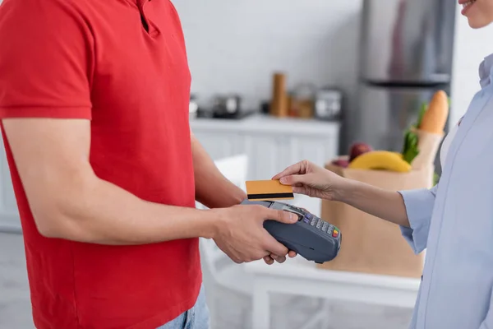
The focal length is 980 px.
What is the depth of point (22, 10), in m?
1.681
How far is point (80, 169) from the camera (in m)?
1.713
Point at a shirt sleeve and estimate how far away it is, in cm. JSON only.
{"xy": [418, 216], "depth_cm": 209.1}
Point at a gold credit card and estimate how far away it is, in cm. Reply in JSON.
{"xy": [268, 190], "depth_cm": 198.8}
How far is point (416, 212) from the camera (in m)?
2.093
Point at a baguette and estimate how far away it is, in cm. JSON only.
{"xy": [435, 114], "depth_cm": 244.7}
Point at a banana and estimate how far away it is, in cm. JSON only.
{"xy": [380, 161], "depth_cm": 236.2}
